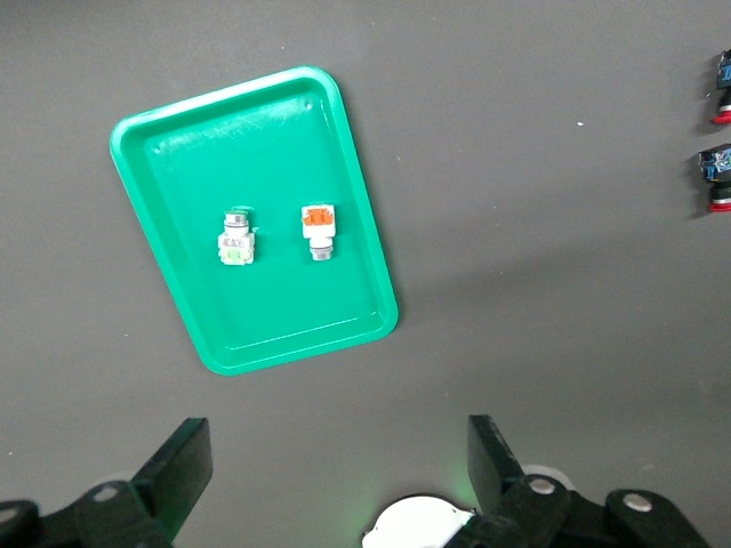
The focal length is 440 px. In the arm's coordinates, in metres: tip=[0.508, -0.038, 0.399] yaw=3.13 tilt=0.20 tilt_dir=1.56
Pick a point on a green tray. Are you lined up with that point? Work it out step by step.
Green tray: pixel (263, 145)
Spot straight below the gripper: (359, 236)
Gap right in the picture ≈ -0.110 m
Gap up in the picture ≈ 0.110 m
Picture right, in the arm's axes = (cos(yaw), sin(yaw)) = (cos(3.13), sin(3.13)) = (-1.000, 0.012)
Picture up, in the arm's axes = (-sin(yaw), cos(yaw)) = (-0.012, -1.000)
Move = gap right × picture right + gap up × picture up = -0.110 × (-1.000, 0.012) + 0.110 × (-0.012, -1.000) = (0.109, -0.111) m
Target = tip + move = (0.508, -0.038) + (0.109, -0.111) = (0.617, -0.149) m
Distance to move = √(0.109² + (-0.111)²) = 0.156 m
Lined up (within 0.02 m)? 0.156 ≥ 0.02, so no
